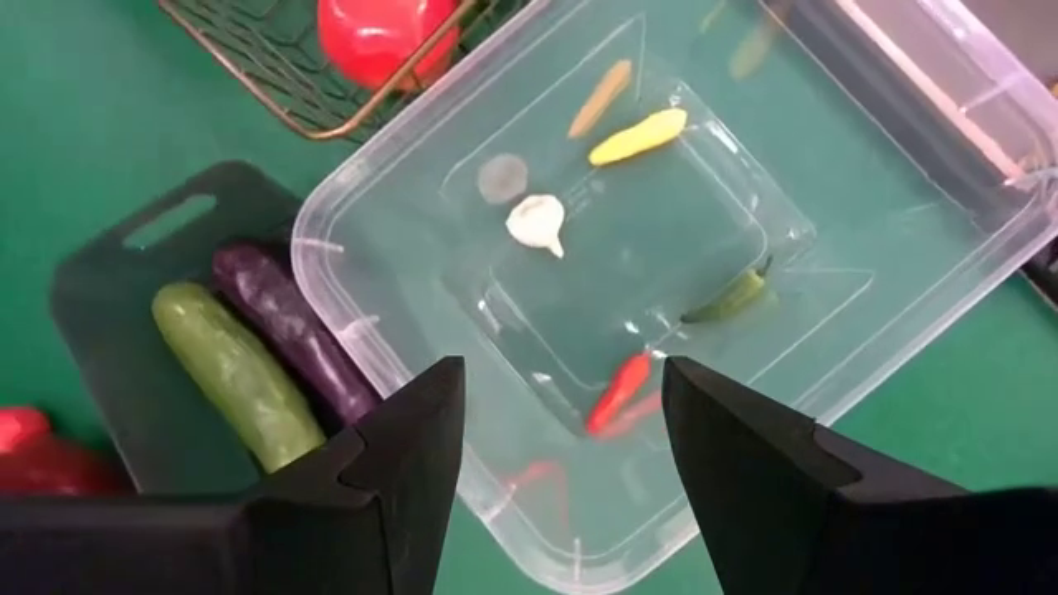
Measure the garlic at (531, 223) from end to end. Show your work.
Actual size ≈ 3.4 cm
Edge pixels: (506, 223), (560, 225)
Size in pixels = √((560 - 506)² + (225 - 223)²) = 54 px
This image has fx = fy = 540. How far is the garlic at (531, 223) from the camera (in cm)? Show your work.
Distance = focal length · actual size / size in pixels = 540 · 3.4 / 54 = 34.0 cm
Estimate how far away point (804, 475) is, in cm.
6.4
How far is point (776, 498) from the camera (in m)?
0.069
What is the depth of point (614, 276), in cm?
34.6
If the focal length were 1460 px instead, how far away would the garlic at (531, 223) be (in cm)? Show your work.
Distance = focal length · actual size / size in pixels = 1460 · 3.4 / 54 = 91.9 cm
